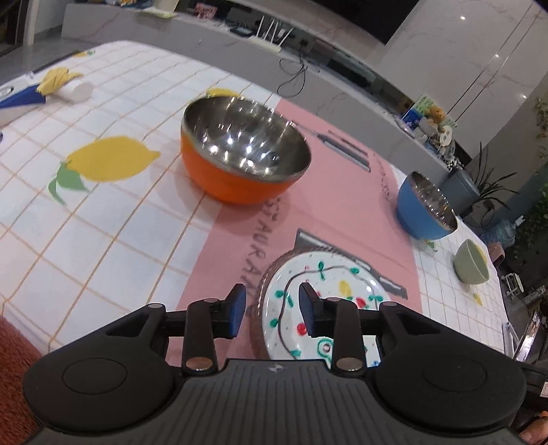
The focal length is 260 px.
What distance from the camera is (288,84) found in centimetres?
123.2

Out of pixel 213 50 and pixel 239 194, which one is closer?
pixel 239 194

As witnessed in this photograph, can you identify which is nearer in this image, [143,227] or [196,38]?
[143,227]

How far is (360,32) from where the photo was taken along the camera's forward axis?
3.673 feet

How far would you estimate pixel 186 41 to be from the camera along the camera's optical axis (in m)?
1.090

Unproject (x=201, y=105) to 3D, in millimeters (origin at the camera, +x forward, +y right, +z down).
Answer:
(214, -69, -116)

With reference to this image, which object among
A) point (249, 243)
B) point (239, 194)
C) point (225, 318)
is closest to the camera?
point (225, 318)

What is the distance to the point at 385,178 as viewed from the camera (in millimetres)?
464

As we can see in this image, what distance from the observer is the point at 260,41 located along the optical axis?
114.1 cm

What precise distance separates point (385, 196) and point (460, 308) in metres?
0.243

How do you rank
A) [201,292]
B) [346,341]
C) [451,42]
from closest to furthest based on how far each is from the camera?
[346,341] → [201,292] → [451,42]

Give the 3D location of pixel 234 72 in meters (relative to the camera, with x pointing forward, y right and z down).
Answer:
(1.215, -0.222, -0.864)

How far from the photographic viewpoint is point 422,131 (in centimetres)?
139.5

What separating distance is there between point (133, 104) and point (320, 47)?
4.720ft

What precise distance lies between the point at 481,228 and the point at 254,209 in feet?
8.842

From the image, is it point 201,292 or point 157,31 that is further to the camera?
point 157,31

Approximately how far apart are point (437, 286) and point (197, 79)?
1.727 ft

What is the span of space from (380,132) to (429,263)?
1227 mm

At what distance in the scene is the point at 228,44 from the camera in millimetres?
1102

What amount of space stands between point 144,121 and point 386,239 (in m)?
0.356

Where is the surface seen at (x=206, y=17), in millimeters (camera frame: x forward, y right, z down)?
(1148, -429, -1319)

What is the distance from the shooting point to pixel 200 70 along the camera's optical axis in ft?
1.324

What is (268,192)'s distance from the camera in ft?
0.700
